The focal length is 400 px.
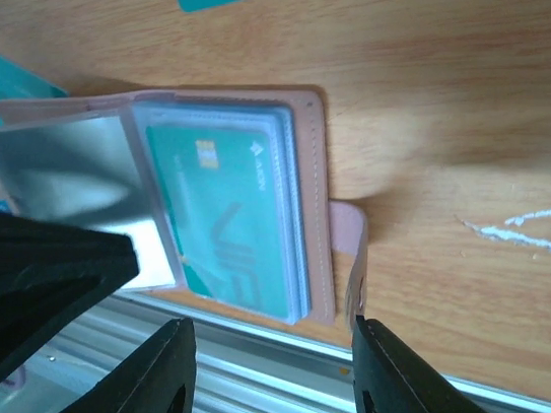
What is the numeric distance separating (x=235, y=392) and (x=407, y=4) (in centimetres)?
23.6

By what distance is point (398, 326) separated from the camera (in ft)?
0.544

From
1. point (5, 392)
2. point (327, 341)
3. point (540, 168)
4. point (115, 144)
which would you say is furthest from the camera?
point (5, 392)

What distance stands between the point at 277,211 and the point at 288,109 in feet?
0.123

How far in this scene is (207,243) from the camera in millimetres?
174

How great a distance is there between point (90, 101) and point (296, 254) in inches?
4.30

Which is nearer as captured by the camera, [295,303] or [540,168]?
[540,168]

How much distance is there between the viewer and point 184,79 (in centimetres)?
14.8

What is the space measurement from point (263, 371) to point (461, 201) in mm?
158

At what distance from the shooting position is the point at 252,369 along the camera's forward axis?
23.5cm

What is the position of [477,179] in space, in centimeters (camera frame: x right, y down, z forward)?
(6.1, -0.8, 12.0)

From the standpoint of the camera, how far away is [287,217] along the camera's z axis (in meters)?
0.148

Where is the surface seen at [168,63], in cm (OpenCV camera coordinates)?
(-4.0, -5.3, 14.7)

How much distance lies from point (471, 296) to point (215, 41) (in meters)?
0.127

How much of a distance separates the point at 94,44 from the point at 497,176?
0.155 metres

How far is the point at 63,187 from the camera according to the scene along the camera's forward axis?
0.586ft

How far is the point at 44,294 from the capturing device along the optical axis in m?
0.157

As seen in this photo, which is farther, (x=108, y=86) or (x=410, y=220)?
(x=108, y=86)

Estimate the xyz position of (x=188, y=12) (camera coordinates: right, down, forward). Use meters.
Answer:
(-0.030, -0.066, 0.133)

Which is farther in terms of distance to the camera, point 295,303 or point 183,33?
point 295,303

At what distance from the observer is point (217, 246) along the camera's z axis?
172mm

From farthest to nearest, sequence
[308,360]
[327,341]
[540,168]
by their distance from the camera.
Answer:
[308,360] > [327,341] > [540,168]

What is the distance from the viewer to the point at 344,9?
0.111 meters
